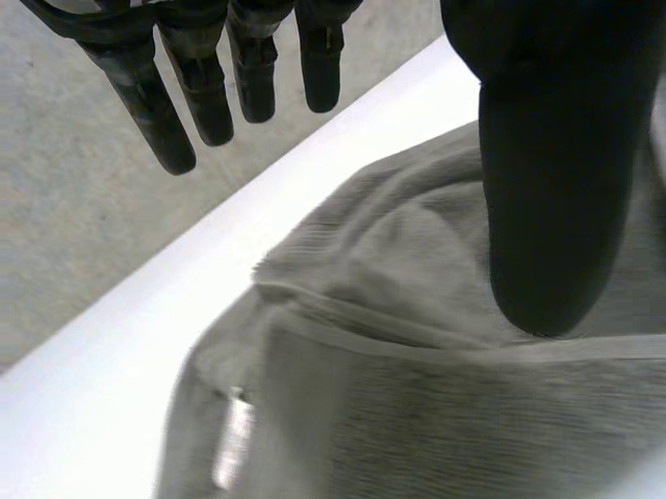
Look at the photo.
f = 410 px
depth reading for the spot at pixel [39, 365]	59.1 cm.
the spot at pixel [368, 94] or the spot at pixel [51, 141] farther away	The spot at pixel [368, 94].
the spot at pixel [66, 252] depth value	63.8 cm.
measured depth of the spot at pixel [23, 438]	46.1 cm.
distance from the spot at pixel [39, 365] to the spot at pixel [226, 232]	33.2 cm.
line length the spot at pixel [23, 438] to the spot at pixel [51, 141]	40.3 cm.
